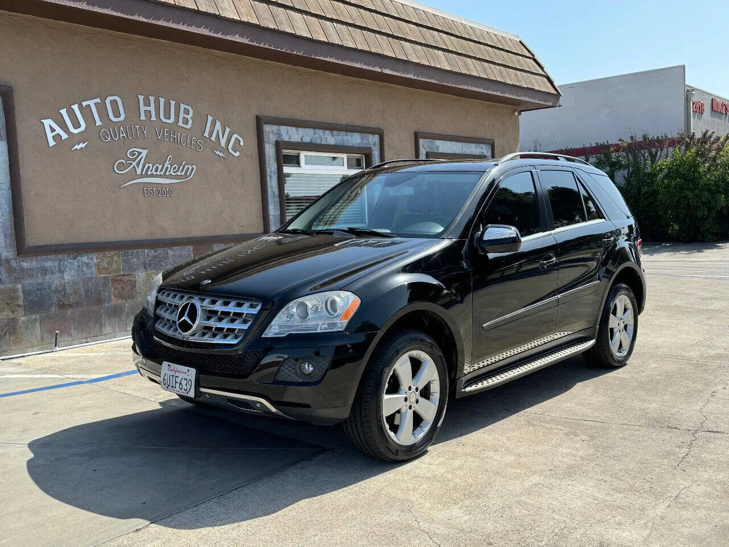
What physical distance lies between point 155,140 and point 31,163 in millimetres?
1574

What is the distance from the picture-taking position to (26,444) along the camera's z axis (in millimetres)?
4320

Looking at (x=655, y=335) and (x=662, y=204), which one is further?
(x=662, y=204)

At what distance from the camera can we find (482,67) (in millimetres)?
12578

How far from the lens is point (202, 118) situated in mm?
9062

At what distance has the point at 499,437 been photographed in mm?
4355

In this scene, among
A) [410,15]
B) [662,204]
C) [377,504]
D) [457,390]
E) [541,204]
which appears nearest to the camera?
[377,504]

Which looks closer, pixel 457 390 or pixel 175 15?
pixel 457 390

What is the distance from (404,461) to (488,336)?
3.42ft

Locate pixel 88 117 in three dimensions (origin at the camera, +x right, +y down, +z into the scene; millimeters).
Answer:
(-3143, -1781, 7871)

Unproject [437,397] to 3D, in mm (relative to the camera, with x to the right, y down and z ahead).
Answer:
(433, 738, 4117)

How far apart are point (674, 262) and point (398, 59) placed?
364 inches

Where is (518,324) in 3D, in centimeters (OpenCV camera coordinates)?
(106, 35, 477)

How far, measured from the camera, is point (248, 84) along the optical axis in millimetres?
9578

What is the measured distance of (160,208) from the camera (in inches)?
339

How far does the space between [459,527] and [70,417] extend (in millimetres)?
3081

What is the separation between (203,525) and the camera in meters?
3.19

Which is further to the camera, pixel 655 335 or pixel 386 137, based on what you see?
pixel 386 137

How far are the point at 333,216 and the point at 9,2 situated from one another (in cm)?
432

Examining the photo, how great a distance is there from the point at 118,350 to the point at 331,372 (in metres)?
4.59

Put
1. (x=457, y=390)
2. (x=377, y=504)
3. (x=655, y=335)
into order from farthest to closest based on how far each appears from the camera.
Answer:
(x=655, y=335) > (x=457, y=390) > (x=377, y=504)

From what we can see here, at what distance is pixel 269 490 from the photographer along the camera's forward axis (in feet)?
11.8

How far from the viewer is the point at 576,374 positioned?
602cm
